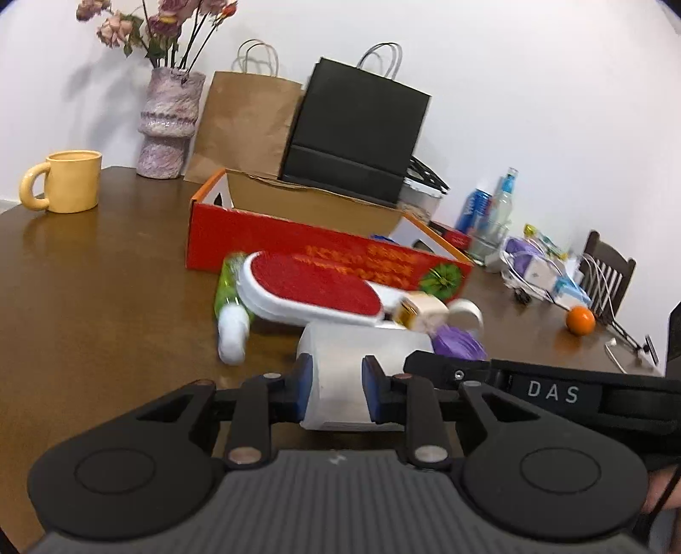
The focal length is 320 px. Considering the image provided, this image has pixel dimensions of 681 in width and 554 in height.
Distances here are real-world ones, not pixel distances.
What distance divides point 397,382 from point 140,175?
2.270 ft

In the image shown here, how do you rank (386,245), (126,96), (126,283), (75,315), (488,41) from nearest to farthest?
(75,315)
(126,283)
(386,245)
(126,96)
(488,41)

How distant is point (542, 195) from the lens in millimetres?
832

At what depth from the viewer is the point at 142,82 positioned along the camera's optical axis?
0.536 metres

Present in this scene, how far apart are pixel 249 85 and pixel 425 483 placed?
28.25 inches

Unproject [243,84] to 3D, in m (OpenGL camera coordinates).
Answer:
(-0.205, 0.428, -0.559)

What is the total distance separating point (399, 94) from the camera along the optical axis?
566mm

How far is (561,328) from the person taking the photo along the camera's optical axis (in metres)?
0.493

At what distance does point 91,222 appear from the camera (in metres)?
0.315

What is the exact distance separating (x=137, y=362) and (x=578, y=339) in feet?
2.177

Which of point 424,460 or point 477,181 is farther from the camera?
point 477,181

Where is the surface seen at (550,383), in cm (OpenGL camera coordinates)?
(7.8, -3.6, -9.4)

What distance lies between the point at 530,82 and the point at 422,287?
2.630 ft

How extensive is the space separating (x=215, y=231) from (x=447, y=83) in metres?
0.707

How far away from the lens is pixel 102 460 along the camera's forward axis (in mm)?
46

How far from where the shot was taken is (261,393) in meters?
0.090

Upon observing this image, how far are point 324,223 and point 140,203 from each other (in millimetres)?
308

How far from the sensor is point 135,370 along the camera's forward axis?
0.167 metres

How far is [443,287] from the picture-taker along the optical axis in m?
0.371

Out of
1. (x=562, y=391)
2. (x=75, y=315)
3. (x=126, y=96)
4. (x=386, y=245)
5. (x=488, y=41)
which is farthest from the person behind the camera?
(x=488, y=41)

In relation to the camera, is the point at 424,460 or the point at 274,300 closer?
the point at 424,460

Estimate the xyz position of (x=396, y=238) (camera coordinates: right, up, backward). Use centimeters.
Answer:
(10.1, 8.3, -55.4)

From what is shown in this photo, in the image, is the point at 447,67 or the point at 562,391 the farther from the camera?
the point at 447,67
